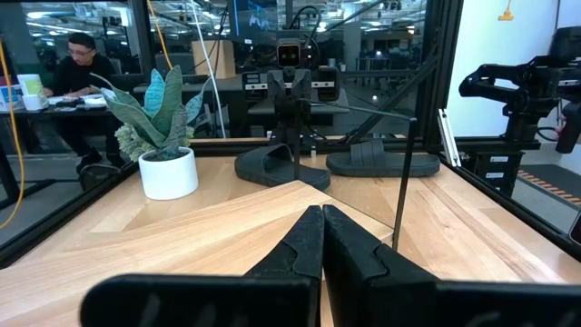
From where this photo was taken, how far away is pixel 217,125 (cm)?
111.0 centimeters
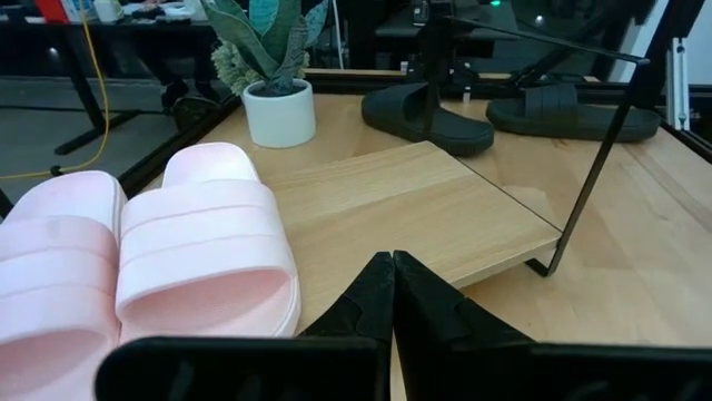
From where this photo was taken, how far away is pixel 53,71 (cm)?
342.0 centimeters
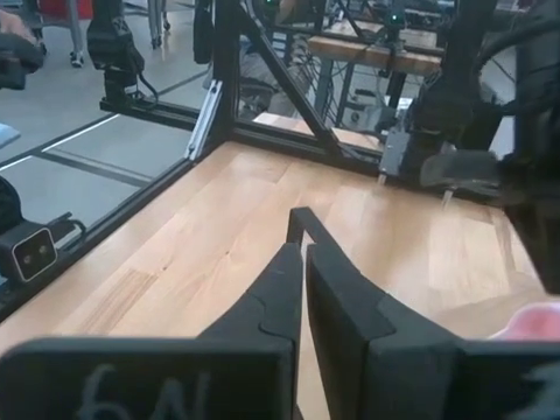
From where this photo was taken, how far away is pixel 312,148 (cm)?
66.7 centimeters
